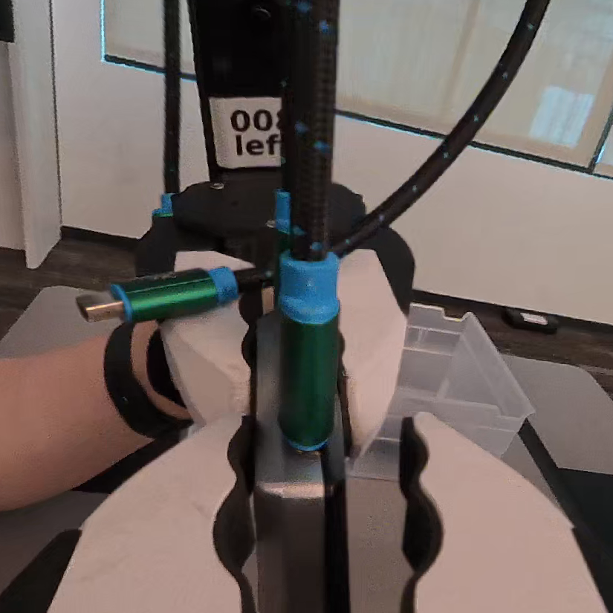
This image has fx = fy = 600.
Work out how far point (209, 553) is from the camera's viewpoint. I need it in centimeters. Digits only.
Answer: 8.3
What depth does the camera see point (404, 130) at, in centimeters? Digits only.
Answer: 296.1
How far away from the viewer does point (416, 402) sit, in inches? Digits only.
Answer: 19.5
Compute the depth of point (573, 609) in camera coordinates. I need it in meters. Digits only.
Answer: 0.069
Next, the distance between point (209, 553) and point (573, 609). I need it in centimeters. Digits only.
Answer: 5.1
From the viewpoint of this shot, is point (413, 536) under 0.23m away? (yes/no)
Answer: yes
